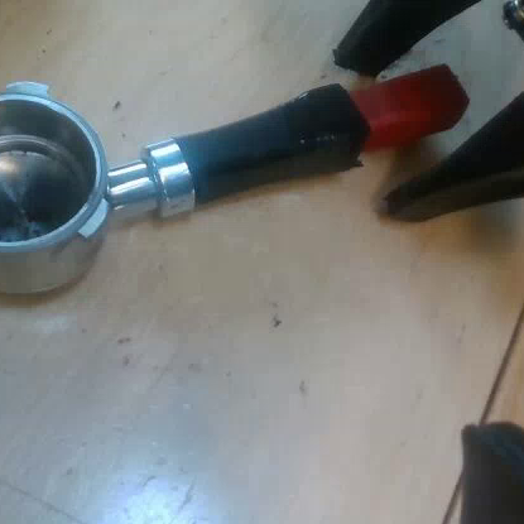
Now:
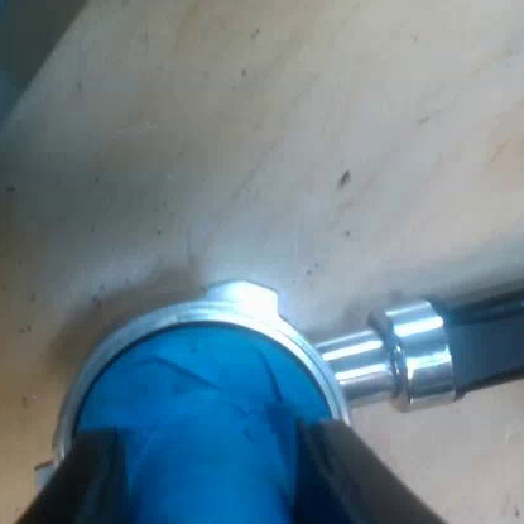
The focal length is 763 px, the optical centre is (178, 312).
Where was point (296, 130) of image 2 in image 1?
[81, 80]
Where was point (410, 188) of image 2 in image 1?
[162, 109]
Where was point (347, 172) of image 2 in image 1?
[118, 102]
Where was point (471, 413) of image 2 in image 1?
[228, 237]
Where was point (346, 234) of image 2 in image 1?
[123, 135]
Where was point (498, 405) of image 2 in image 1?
[246, 232]
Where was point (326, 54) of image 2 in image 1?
[95, 41]
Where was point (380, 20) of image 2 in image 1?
[127, 24]
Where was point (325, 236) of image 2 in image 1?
[109, 136]
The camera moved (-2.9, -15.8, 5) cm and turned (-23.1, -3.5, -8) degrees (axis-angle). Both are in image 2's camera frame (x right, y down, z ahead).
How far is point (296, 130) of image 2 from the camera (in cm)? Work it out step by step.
In image 1: (81, 80)
Lens distortion: small
Without the rotation = (81, 80) rotated by (23.1, 3.5, 8) degrees = (177, -337)
Parallax in y = -337 - 130 = -467 px
Pixels from centre = -337 - 312 = -649 px
Depth = (focal length * move down - pixels from centre * move ahead) / parallax = (763 * (-15.8) - (-649) * 5) / (-467) = (-12055.4 - (-3245)) / (-467) = -8810.4 / (-467) = 18.9 cm
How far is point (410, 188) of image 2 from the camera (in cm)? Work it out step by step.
In image 1: (162, 109)
Lens distortion: small
Without the rotation = (162, 109) rotated by (23.1, 3.5, 8) degrees = (271, -281)
Parallax in y = -281 - 188 = -469 px
Pixels from centre = -281 - 312 = -593 px
Depth = (focal length * move down - pixels from centre * move ahead) / parallax = (763 * (-15.8) - (-593) * 5) / (-469) = (-12055.4 - (-2965)) / (-469) = -9090.4 / (-469) = 19.4 cm
